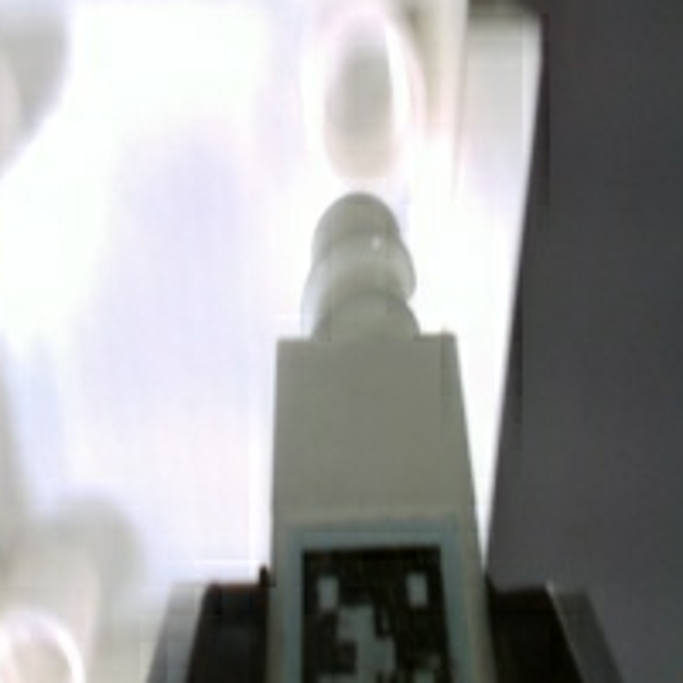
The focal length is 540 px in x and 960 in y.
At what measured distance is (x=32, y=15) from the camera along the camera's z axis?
0.491ft

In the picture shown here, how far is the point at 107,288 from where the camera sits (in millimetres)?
171

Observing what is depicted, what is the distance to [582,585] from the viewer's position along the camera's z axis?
25.4 centimetres

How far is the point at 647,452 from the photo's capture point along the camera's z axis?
0.767 feet

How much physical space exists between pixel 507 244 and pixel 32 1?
0.142 m

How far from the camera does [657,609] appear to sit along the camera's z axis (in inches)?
10.45

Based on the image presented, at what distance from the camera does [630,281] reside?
0.207m

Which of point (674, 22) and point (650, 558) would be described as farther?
point (650, 558)

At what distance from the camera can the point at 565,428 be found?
224 mm

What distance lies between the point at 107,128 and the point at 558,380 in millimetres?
172

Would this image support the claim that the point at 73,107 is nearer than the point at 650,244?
Yes

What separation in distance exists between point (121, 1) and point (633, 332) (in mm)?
194

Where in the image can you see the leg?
(373,438)

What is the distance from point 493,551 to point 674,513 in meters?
0.084

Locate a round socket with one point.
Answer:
(367, 90)

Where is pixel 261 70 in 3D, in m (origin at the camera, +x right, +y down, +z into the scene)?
(-0.024, -0.046, 0.161)

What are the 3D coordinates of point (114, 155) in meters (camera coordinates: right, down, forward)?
(-0.069, -0.032, 0.164)

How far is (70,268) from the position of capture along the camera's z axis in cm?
17.2

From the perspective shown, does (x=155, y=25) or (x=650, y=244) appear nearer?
(x=155, y=25)
